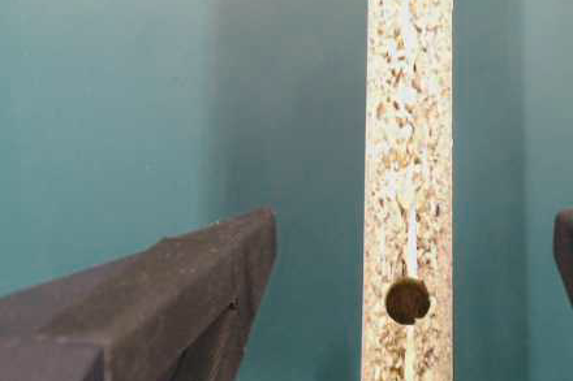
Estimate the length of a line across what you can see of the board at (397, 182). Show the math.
True size ≈ 1.6 cm
Endpoints: (365, 182), (452, 182)
Size in pixels = 452 - 365 = 87 px
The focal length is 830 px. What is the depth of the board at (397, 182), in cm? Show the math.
Distance = focal length × true size / size in pixels = 830 × 1.6 / 87 = 15.3 cm
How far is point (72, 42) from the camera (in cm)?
20.4
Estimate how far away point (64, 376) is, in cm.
9.0
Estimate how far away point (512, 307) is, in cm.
19.3
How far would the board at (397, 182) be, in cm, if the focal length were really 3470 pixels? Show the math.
Distance = focal length × true size / size in pixels = 3470 × 1.6 / 87 = 63.8 cm
